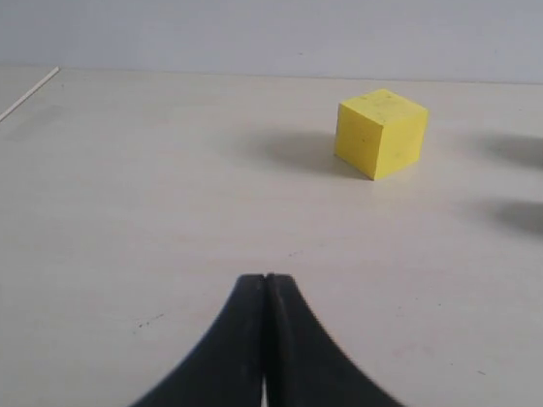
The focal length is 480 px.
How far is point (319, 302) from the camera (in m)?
0.337
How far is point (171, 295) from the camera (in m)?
0.344
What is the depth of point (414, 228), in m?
0.402
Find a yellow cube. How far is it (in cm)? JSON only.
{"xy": [381, 126], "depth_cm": 42.5}
